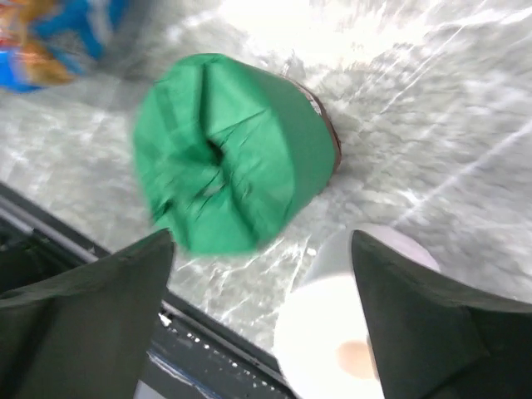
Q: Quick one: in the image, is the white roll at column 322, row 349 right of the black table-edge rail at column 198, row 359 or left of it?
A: right
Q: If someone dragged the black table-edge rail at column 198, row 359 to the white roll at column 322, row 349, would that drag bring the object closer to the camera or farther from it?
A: closer
